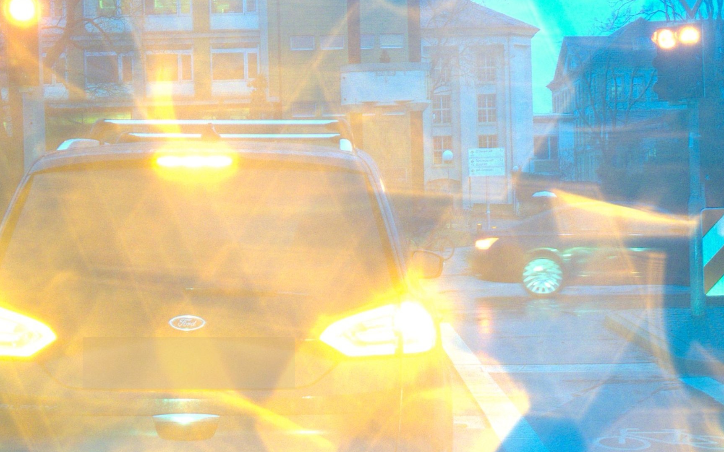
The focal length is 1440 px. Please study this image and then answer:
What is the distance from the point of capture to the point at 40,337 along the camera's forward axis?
15.6 ft

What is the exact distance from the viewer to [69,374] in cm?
467

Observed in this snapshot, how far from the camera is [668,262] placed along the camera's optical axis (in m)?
12.5

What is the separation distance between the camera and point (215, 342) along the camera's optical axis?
4754 mm

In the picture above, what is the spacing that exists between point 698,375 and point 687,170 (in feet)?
5.77

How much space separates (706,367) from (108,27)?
6001mm

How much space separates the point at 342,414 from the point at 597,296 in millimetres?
8111

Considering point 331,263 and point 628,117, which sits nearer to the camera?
point 331,263

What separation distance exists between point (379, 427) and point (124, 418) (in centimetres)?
83

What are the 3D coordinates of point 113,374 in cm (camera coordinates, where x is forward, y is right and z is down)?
(470, -81, 48)

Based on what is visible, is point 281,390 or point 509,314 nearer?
point 281,390

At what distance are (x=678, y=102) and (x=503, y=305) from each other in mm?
2322

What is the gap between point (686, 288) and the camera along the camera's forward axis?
12498 millimetres

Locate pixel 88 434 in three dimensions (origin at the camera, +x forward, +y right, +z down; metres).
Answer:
(4.65, -0.88, 0.67)

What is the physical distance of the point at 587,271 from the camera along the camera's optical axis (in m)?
12.6

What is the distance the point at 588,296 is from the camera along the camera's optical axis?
12.6 metres

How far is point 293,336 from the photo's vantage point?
4.73 metres

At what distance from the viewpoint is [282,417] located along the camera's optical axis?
467cm

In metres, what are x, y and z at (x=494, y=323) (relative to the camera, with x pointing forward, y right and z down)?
(12.64, 1.16, 0.86)

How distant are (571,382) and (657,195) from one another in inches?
70.5

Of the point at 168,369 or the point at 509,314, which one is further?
the point at 509,314
